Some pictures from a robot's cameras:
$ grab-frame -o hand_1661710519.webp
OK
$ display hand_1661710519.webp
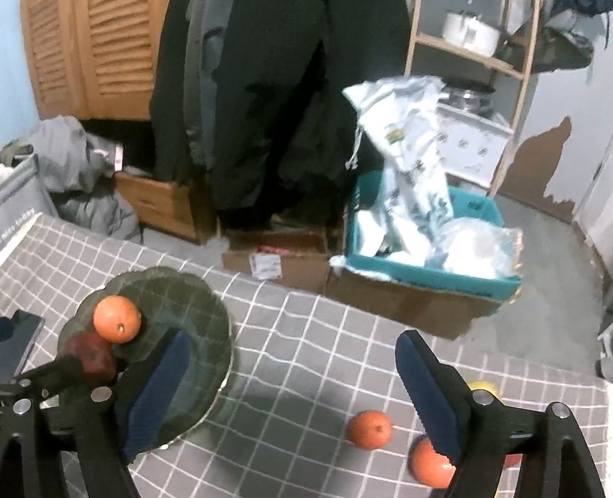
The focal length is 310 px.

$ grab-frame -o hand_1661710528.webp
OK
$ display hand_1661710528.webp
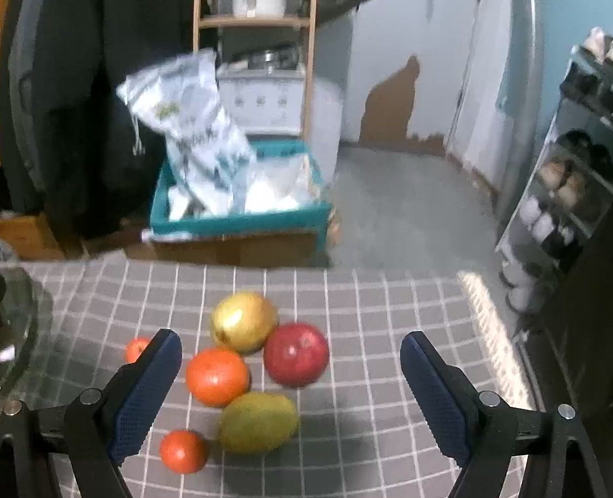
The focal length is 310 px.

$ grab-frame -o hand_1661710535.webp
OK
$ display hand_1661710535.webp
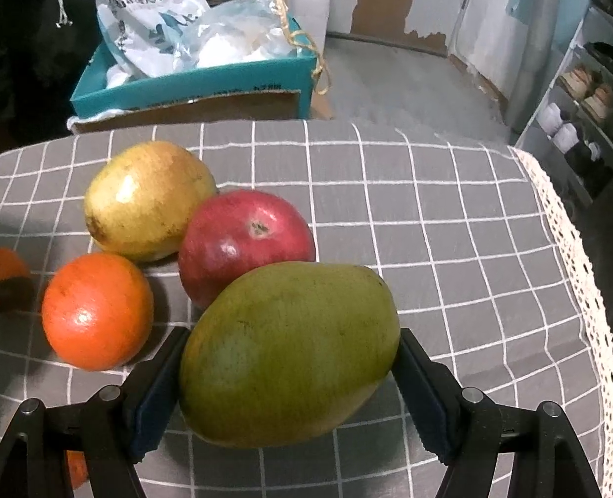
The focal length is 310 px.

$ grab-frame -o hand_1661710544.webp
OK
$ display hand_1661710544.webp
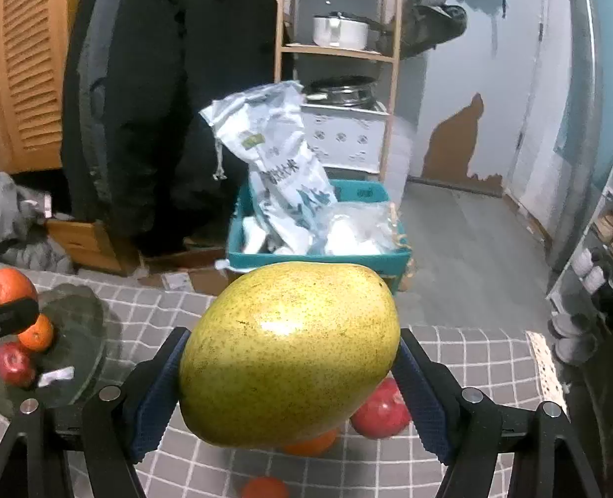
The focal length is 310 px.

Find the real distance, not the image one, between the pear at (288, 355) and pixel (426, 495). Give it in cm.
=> 32.4
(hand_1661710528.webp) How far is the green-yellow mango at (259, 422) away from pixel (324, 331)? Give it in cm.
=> 15.9
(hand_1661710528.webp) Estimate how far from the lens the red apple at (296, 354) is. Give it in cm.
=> 29.0
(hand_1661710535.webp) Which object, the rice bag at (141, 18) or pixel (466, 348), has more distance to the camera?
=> rice bag at (141, 18)
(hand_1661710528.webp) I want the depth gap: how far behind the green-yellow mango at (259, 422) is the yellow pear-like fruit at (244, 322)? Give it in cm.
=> 6.9
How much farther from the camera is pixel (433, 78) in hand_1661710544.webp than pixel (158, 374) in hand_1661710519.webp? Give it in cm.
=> 120.0
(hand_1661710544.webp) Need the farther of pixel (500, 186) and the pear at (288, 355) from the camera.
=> pixel (500, 186)
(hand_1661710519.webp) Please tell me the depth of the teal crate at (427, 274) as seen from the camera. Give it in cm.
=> 50.0
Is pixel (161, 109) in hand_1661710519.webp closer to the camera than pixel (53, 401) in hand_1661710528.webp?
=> No.
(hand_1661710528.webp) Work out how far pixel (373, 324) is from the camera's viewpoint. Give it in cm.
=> 38.2
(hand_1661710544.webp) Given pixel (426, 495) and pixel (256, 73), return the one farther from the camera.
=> pixel (256, 73)
